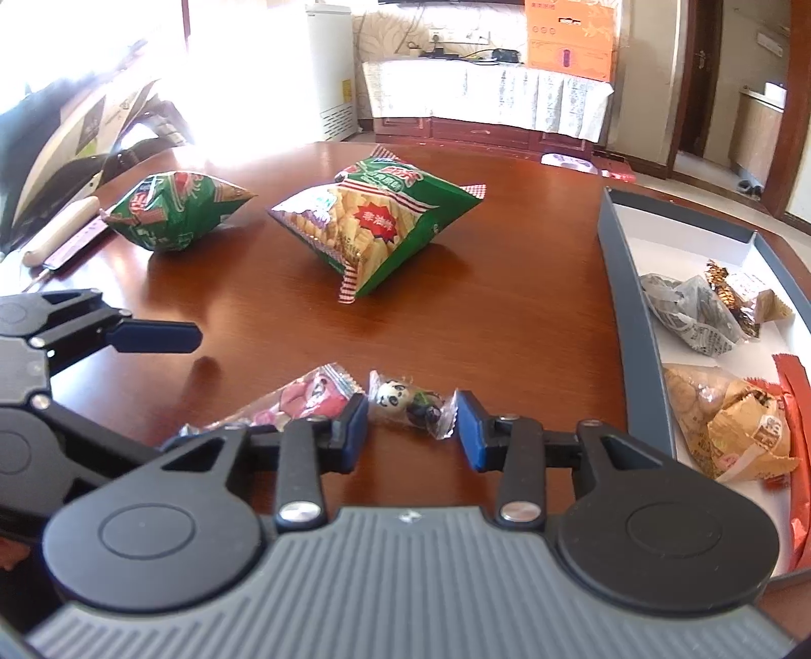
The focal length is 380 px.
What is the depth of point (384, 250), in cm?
23.7
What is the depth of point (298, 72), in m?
1.58
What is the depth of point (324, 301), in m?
0.25
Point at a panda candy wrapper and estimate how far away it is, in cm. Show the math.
Location: (395, 399)
Opposite edges: (404, 425), (416, 385)
Size in pixels = sqrt((416 - 404)^2 + (425 - 385)^2) = 42 px
Physical size: about 1.8 cm
Distance from the camera = focal length * physical size / size in pixels = 380 * 1.8 / 42 = 16.3 cm
